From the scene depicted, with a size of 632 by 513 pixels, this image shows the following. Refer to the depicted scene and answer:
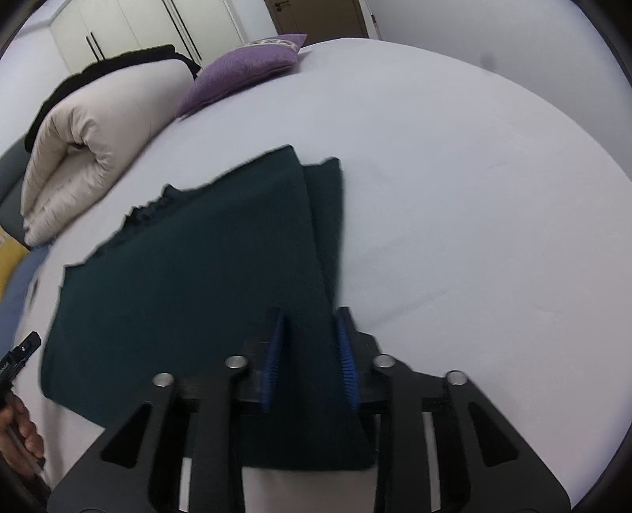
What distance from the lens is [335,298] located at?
0.476 ft

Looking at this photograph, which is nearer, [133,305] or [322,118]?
[133,305]

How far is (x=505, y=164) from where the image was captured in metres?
0.160

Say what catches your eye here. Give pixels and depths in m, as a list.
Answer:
- bed [474, 197]: 0.158 m
- narrower underlayer [328, 212]: 0.187 m

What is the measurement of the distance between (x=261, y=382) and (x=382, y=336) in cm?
7.5

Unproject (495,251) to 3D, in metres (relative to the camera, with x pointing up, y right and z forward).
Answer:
(0.002, 0.122, 0.129)

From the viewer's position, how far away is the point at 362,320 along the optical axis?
13.1 cm

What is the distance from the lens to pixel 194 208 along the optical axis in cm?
24.0

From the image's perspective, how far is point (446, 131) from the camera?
205 mm

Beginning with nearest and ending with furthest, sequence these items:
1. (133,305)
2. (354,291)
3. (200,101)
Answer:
(354,291) → (133,305) → (200,101)

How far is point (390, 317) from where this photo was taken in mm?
127

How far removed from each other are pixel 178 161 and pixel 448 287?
1.457 ft

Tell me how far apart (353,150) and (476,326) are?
0.644 feet

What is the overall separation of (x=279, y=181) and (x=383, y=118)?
0.156 m

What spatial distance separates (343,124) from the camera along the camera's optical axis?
0.267m

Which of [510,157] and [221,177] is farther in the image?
[221,177]

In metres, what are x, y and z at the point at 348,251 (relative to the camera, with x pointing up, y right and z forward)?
(0.003, 0.023, 0.161)

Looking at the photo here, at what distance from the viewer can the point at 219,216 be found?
0.707 ft
